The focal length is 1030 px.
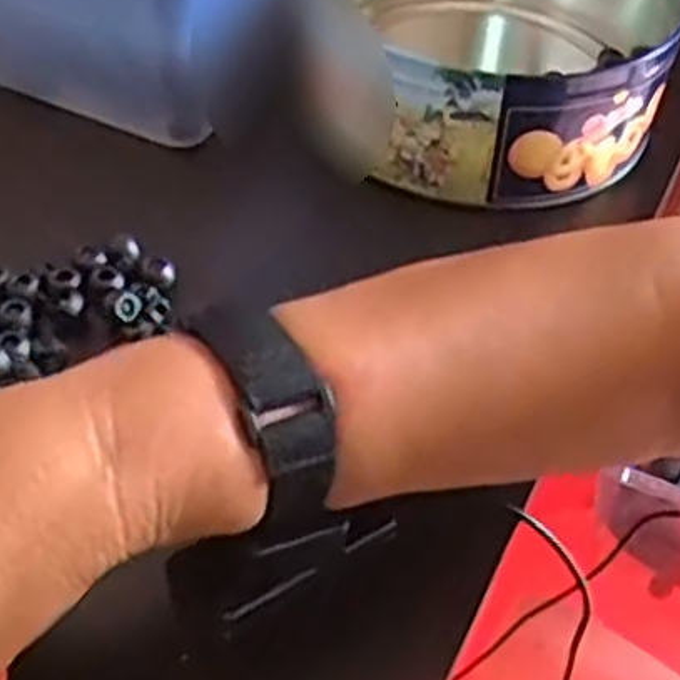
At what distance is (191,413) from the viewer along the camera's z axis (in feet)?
0.928

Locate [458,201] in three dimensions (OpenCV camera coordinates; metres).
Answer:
(0.058, -0.068, 0.501)

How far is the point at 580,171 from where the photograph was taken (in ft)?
1.621

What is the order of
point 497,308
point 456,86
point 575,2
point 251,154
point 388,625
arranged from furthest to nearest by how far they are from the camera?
point 575,2, point 251,154, point 456,86, point 388,625, point 497,308

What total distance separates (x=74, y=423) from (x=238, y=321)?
31.3 centimetres

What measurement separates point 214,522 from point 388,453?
0.178 feet

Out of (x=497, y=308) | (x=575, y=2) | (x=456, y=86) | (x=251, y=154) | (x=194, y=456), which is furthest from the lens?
(x=575, y=2)

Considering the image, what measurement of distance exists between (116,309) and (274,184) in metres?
0.144

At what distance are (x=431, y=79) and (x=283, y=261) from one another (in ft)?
0.497

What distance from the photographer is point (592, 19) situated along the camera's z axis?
60.5 cm

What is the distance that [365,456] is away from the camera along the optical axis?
12.05 inches

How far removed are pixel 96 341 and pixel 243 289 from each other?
0.487 feet

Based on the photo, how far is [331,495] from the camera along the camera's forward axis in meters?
0.314

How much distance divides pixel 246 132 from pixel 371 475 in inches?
10.89

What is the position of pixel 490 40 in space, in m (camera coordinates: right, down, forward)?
(0.088, -0.175, 0.597)

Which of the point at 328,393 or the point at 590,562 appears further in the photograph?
the point at 590,562

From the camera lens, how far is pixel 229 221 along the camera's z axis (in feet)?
1.861

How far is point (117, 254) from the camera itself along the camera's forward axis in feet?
1.512

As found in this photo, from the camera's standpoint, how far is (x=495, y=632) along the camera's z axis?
70.3 centimetres

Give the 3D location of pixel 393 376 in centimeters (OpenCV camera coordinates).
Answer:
(1.6, 1.1, 30.2)

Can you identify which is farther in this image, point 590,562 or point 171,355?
point 590,562

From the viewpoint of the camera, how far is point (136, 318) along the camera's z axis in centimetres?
44.0

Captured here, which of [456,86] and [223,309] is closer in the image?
[456,86]
